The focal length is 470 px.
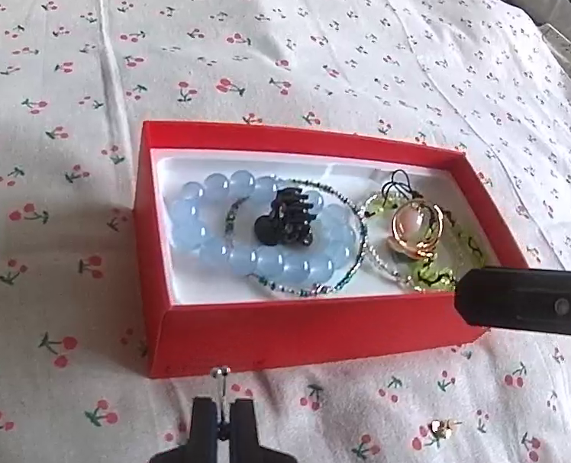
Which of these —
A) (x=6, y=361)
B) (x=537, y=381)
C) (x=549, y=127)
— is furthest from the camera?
(x=549, y=127)

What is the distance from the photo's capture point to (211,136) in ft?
0.663

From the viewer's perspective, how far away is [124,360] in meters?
0.170

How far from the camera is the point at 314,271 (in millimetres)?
184

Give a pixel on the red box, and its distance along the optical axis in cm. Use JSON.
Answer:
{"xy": [310, 332], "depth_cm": 17.3}

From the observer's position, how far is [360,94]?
339 millimetres

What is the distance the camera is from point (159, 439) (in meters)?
0.157

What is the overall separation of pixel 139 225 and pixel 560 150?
1.454 feet

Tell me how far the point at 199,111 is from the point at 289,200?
0.115m

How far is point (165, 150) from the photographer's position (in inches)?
7.80

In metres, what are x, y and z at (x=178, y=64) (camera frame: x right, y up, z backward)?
(-0.066, 0.110, -0.288)

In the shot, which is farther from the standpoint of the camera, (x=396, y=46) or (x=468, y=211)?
(x=396, y=46)

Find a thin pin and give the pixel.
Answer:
(220, 379)

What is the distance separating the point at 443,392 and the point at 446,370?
0.012m

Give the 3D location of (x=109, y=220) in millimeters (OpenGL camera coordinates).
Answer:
(-81, 7, -209)

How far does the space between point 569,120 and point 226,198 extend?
1.677ft

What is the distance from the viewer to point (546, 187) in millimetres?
381

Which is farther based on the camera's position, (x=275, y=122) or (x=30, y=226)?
(x=275, y=122)

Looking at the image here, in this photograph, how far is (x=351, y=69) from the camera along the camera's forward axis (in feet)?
1.233
